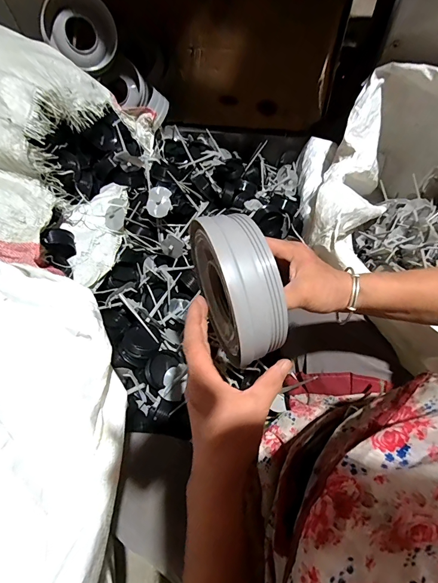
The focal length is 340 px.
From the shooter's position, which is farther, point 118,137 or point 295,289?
point 118,137

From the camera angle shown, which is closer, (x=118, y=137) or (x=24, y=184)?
(x=24, y=184)

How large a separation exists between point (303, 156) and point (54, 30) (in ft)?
2.166

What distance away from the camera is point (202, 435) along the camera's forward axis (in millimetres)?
278

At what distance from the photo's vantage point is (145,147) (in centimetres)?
78.8

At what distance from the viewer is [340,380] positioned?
1.632ft

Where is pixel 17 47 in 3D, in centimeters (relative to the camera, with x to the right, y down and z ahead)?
(-38.9, -47.0, 65.4)

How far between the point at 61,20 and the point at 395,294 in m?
0.913

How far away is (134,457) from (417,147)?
94.0 centimetres

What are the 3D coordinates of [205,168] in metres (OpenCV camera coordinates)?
(-0.032, -0.307, 0.839)

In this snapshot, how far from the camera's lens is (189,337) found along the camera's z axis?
0.987 ft

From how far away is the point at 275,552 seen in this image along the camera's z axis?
37.9 cm

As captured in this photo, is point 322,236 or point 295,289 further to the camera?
point 322,236

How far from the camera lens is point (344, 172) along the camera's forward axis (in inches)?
27.12

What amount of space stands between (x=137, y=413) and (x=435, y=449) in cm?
47.8

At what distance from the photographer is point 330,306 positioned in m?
0.340

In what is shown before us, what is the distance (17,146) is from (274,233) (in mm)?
515

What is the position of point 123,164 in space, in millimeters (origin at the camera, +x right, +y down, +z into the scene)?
(-205, -273, 725)

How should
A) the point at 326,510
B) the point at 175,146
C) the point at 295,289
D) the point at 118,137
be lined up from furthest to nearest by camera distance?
the point at 175,146, the point at 118,137, the point at 295,289, the point at 326,510

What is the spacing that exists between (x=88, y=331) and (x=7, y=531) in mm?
185

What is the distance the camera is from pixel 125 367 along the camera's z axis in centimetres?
60.4

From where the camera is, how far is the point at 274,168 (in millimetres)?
1006

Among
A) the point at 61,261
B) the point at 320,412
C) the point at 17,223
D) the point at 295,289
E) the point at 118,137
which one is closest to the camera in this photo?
the point at 295,289
